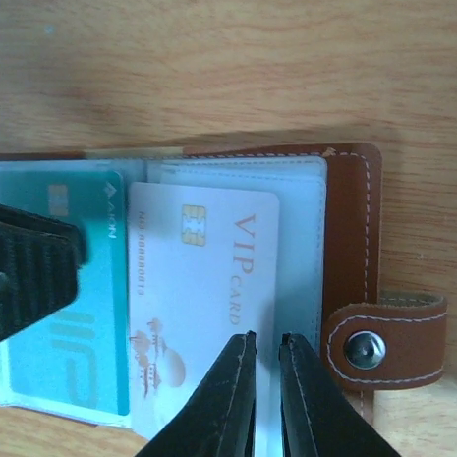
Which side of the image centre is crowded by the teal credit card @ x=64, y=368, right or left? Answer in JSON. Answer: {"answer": "left"}
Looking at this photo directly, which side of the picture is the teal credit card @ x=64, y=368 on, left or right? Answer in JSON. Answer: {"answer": "left"}
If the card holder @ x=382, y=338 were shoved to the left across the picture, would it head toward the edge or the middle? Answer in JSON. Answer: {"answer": "the middle"}
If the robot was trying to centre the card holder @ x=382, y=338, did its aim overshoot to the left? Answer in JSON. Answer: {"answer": "yes"}
